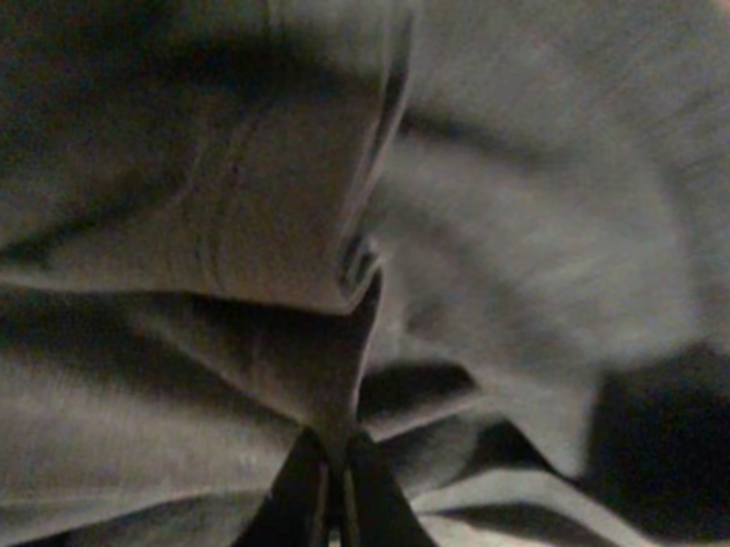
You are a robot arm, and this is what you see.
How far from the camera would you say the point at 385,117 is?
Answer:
Maybe 10.4 centimetres.
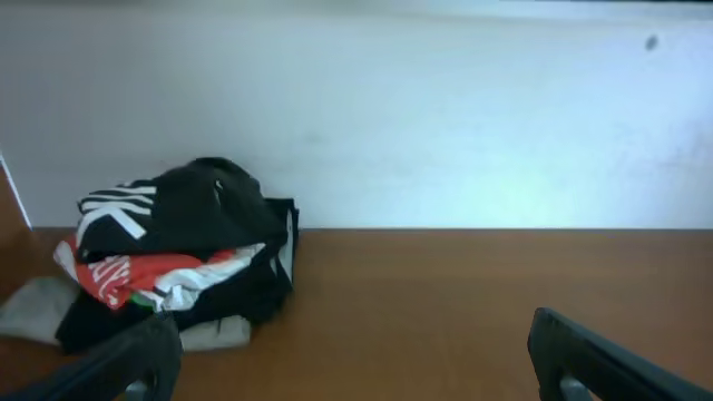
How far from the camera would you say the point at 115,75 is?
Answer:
Maybe 55.7 centimetres.
